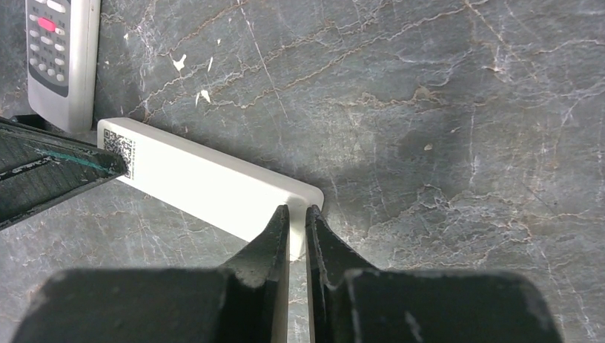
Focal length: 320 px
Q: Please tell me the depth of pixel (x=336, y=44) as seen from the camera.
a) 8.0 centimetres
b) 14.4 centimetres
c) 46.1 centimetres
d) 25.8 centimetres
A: b) 14.4 centimetres
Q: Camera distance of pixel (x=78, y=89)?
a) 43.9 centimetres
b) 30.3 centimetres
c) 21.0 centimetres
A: c) 21.0 centimetres
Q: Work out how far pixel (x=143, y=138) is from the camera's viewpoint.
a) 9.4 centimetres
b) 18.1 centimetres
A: b) 18.1 centimetres
